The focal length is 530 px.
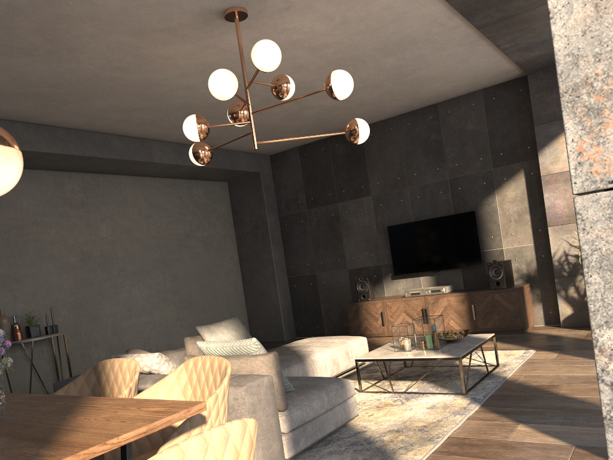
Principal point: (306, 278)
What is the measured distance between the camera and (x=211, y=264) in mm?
8423

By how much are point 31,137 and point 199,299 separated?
3418mm

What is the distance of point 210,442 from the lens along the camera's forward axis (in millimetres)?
1178

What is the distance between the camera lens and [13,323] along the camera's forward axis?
19.0 ft

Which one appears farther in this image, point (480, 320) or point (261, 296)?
point (261, 296)

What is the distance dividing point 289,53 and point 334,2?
871mm

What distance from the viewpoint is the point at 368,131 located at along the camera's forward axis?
3934 mm

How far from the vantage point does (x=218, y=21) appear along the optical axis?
155 inches

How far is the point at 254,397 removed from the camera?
2.89 metres

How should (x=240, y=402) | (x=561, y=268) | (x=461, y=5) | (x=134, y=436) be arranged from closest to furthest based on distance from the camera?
(x=134, y=436) < (x=240, y=402) < (x=461, y=5) < (x=561, y=268)

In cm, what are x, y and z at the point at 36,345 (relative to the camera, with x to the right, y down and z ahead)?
(-310, 76, 606)

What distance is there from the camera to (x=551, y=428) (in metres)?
3.14

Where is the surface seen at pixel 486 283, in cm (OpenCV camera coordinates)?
(235, 7, 692)

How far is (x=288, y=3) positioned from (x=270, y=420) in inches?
114

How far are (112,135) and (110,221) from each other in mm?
1220

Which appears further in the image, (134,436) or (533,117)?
(533,117)

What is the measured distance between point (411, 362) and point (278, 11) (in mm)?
3472

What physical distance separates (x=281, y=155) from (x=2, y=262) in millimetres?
4425

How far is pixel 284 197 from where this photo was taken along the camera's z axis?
28.4ft

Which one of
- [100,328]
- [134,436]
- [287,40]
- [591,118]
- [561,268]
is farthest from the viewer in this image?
[100,328]

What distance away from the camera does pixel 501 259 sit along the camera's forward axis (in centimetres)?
677

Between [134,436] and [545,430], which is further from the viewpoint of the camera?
[545,430]

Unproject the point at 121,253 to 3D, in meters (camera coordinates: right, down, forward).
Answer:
(-2.48, -0.34, 7.11)
